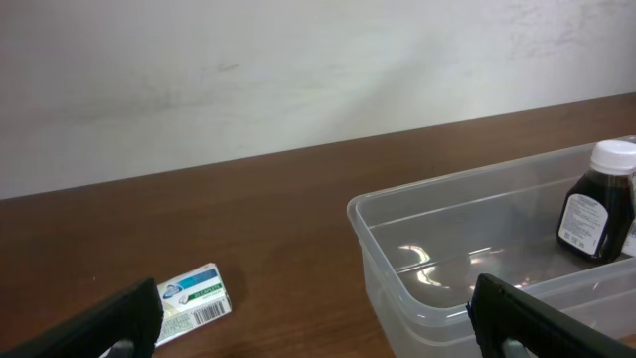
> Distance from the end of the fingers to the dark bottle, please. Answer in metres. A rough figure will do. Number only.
0.32
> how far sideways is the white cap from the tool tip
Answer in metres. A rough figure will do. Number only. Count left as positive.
-0.25
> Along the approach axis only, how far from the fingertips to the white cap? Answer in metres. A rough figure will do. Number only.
0.18
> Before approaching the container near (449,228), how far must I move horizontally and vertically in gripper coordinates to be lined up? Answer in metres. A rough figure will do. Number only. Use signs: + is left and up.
(-0.13, -0.11)
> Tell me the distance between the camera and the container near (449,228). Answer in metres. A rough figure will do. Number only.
0.31
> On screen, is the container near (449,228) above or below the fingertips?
above
